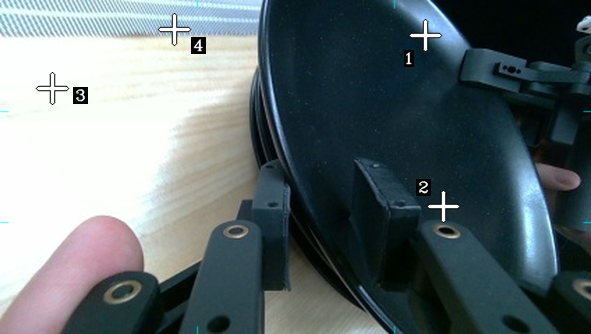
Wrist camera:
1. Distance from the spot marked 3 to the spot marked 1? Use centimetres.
About 21.9cm.
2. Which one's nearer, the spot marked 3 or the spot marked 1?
The spot marked 3.
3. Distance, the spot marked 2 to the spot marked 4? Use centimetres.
About 19.5cm.
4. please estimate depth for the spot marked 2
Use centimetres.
About 18.0cm.
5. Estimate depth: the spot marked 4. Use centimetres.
About 18.3cm.
